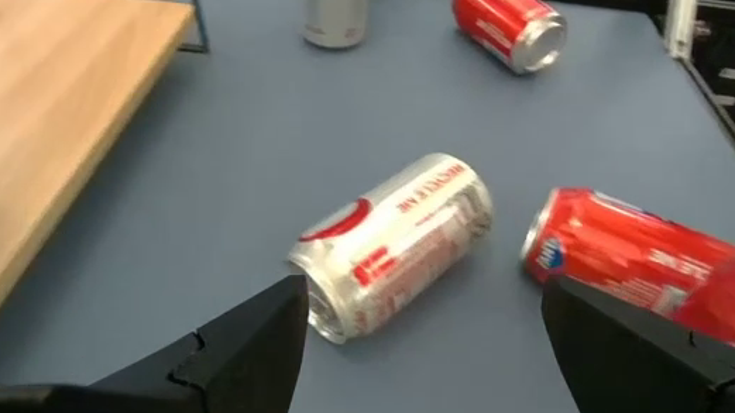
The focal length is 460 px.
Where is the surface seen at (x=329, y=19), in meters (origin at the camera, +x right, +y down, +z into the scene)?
(-0.036, -0.178, 0.439)

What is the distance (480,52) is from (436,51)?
0.05 meters

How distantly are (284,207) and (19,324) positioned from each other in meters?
0.16

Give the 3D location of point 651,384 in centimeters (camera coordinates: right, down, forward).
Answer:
(4.3, 2.7, 6.7)

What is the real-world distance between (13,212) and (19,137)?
64 mm

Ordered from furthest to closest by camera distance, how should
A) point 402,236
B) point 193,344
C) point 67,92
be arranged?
1. point 67,92
2. point 402,236
3. point 193,344

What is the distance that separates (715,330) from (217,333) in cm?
18.5

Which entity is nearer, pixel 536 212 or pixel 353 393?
pixel 353 393

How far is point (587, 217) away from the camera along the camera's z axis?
25.4 cm

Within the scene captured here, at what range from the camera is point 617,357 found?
0.07m

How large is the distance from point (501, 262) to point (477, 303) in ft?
0.12

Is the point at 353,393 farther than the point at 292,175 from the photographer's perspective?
No

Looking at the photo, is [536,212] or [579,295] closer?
[579,295]

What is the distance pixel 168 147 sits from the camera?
35.6 cm

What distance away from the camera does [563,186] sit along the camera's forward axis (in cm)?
35.3

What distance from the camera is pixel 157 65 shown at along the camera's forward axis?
1.155 ft

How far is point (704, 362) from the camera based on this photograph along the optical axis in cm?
6.1

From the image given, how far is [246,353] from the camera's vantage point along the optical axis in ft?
0.23

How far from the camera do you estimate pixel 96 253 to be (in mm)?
287

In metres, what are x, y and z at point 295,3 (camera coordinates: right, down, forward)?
(-0.082, -0.232, 0.527)

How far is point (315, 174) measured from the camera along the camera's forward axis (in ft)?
1.13

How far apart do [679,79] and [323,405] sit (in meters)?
0.50

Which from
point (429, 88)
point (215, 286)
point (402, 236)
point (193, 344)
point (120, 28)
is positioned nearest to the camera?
point (193, 344)
